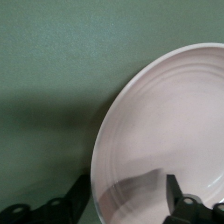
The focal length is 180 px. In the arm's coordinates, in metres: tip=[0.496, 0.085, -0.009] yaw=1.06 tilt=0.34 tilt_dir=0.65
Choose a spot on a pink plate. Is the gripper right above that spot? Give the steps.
Pink plate: pixel (193, 135)
Going straight down, the gripper lands at: (127, 182)
Error right in the image ≈ 0.066 m
Error up in the image ≈ 0.037 m
Image right, in the arm's axes = (cos(yaw), sin(yaw)) = (cos(1.06), sin(1.06)) = (0.489, 0.872)
Image up, in the arm's axes = (-sin(yaw), cos(yaw)) = (-0.872, 0.489)
Move = error right · image right + error up · image up = 0.066 · (0.489, 0.872) + 0.037 · (-0.872, 0.489) = (0.000, 0.076) m
Goal = tip + move = (0.496, 0.085) + (0.000, 0.076) = (0.496, 0.161) m
Distance to move = √(0.000² + 0.076²) = 0.076 m
Lined up (within 0.02 m)? 0.076 ≥ 0.02, so no
